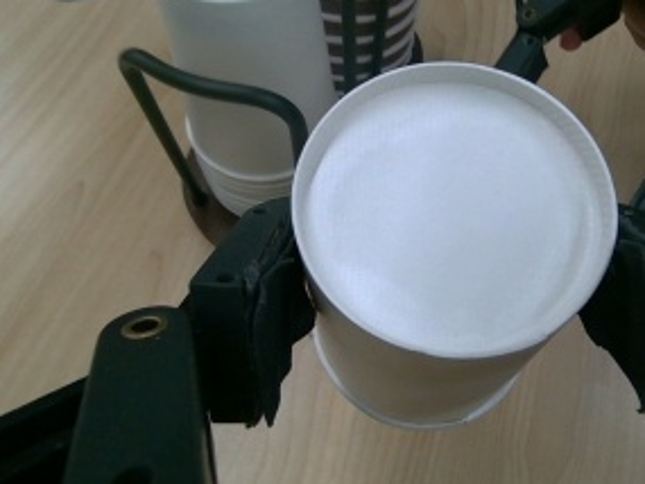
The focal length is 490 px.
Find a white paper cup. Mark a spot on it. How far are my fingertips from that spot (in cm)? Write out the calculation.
Where the fingertips would meet: at (433, 258), depth ≈ 11.4 cm
White paper cup: at (456, 209), depth ≈ 8.5 cm
Ahead = object depth - fingertip depth = 8.5 - 11.4 = -2.9 cm
Right of the fingertips ≈ 0.2 cm
Down from the fingertips ≈ -1.0 cm
Distance = √(ahead² + right² + down²) = √((-2.9)² + 0.2² + (-1.0)²) = 3.1 cm
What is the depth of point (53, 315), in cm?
24.7
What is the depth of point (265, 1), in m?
0.158
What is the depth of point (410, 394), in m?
0.093
